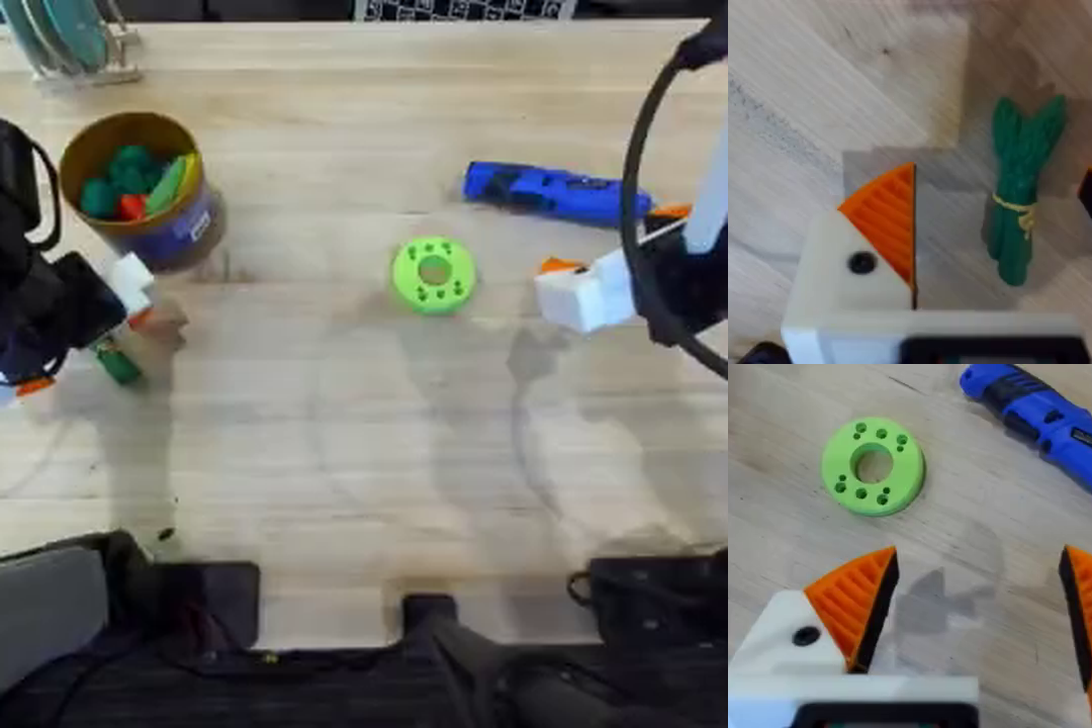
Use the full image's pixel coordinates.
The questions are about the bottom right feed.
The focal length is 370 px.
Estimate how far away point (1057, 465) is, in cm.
35.1
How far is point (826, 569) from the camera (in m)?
0.333
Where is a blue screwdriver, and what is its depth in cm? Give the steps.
Pixel: (1063, 438)
Opposite edges: (1054, 465), (1090, 416)
Apparent span = √((1090 − 1054)² + (465 − 416)²) = 61 px
Physical span ≈ 5.1 cm
Depth = focal length × physical span / apparent span = 370 × 5.1 / 61 = 30.9 cm
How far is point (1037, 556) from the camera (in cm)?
33.9
